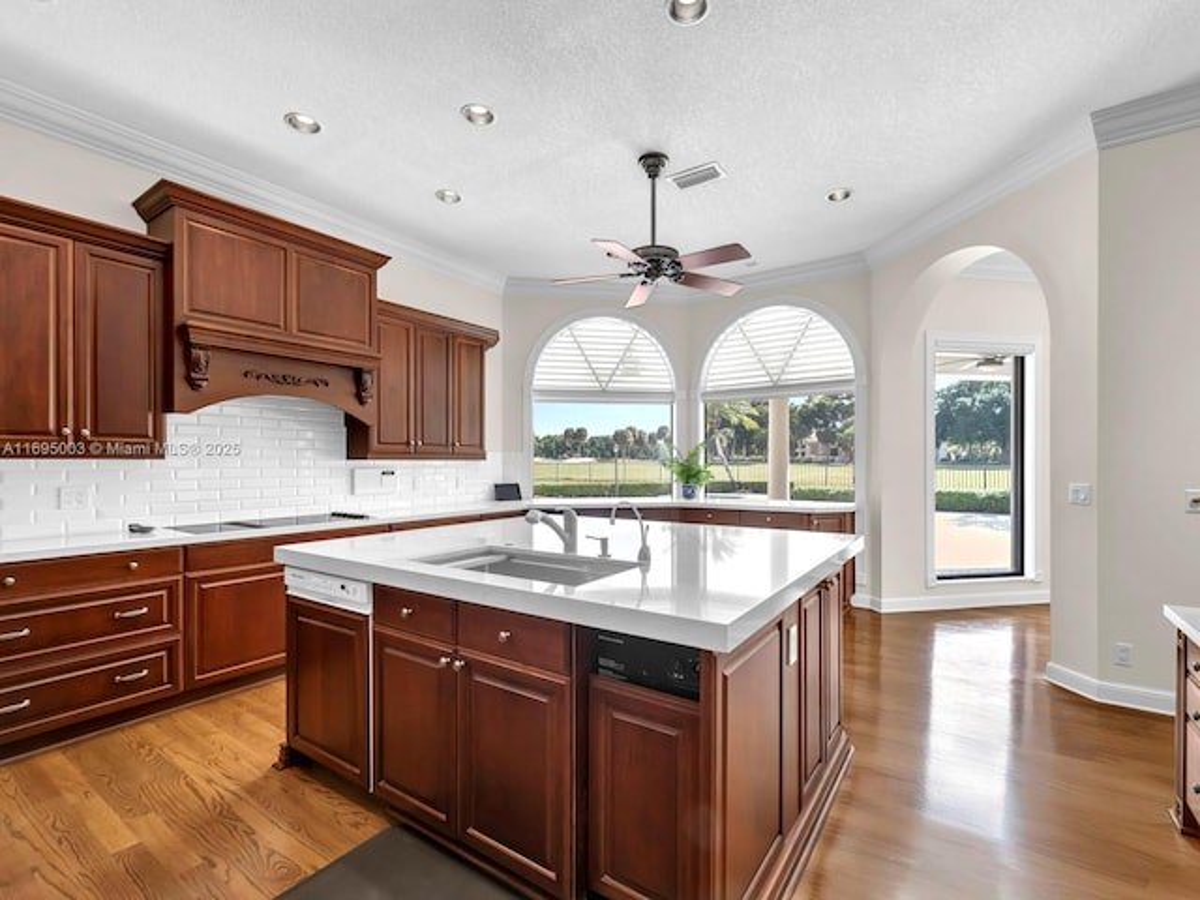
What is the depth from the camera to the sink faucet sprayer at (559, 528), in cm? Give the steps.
Opposite edges: (525, 518), (577, 518)
True span parallel to the image plane ≈ 21.7 cm
Apparent span = 577 - 525 = 52 px
Focal length ≈ 590 px
Distance = focal length * true span / apparent span = 590 * 21.7 / 52 = 246.2 cm
